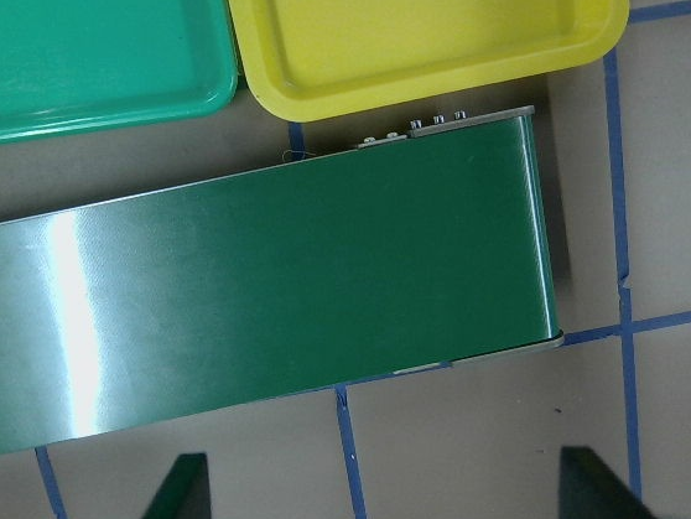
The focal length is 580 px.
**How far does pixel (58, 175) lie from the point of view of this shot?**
Roughly 41.6cm

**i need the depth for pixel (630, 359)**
Roughly 47.8cm

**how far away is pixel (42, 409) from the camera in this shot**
Roughly 37.8cm

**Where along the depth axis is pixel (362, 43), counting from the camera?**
Roughly 41.1cm

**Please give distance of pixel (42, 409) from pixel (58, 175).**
Roughly 16.5cm

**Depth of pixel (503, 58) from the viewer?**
Roughly 39.4cm

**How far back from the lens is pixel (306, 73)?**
Roughly 41.3cm

